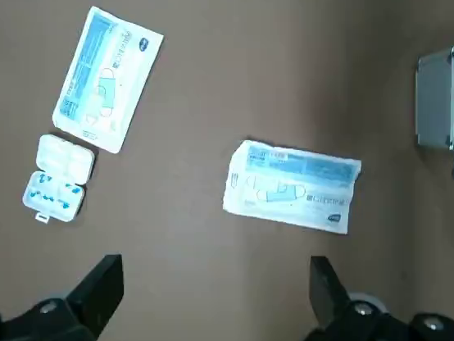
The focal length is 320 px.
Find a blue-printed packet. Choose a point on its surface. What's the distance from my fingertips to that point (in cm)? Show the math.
Where the fingertips would meet: pixel (218, 261), depth ≈ 15.6 cm
Blue-printed packet: pixel (115, 52), depth ≈ 59.6 cm
Forward = object depth − fingertip depth = 59.6 − 15.6 = 44.0 cm
Right of the fingertips ≈ -21.6 cm
Down from the fingertips ≈ -24.8 cm
Straight-line distance = √(forward² + right² + down²) = √(44.0² + (-21.6)² + (-24.8)²) = 54.9 cm
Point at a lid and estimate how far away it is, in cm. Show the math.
Pixel: (63, 159)
Edges: (37, 149), (91, 170)
Size in the image = √((91 − 37)² + (170 − 149)²) = 58 px
True size ≈ 11.4 cm
Depth = focal length × true size / size in the image = 320 × 11.4 / 58 = 62.9 cm
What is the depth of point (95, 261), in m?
0.657
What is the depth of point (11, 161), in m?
0.642
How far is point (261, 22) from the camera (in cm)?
58.2
